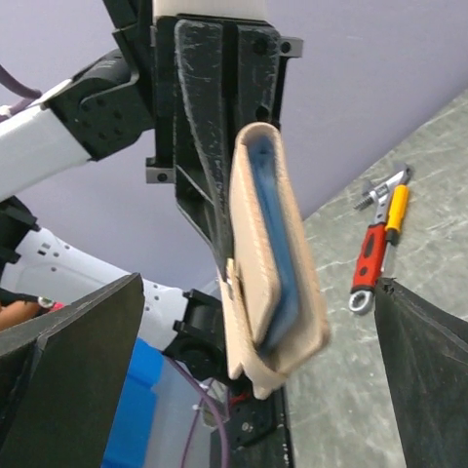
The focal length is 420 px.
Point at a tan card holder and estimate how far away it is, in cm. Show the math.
Pixel: (281, 365)
Edges: (257, 123), (282, 384)
Size in pixels = √((282 − 257)² + (384 − 123)²) = 262 px
Real size ≈ 9.7 cm
Distance = focal length × real size / size in pixels = 420 × 9.7 / 262 = 15.5 cm
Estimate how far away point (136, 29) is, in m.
0.277
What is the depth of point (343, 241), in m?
0.640
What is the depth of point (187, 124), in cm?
22.7
